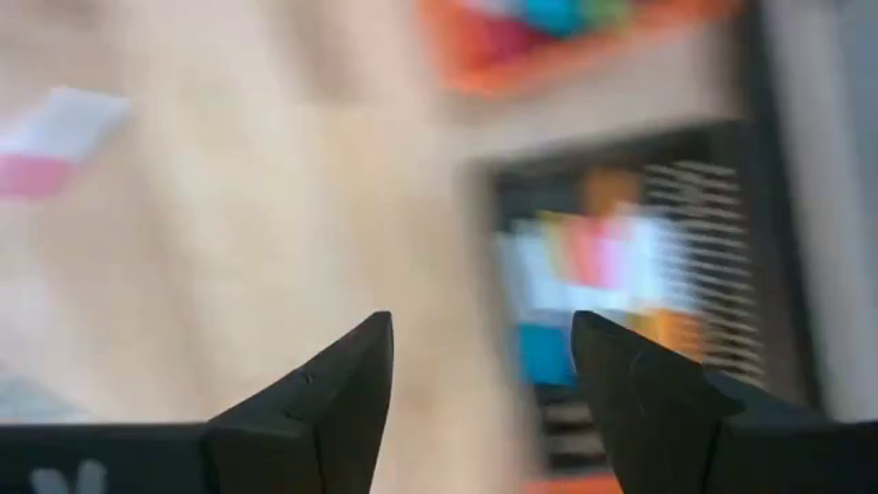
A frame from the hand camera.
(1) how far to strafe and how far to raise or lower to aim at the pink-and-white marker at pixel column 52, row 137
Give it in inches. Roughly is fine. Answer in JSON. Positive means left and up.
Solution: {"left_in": 9, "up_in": 1}
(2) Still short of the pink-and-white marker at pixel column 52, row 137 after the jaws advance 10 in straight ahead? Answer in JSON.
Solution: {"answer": false}
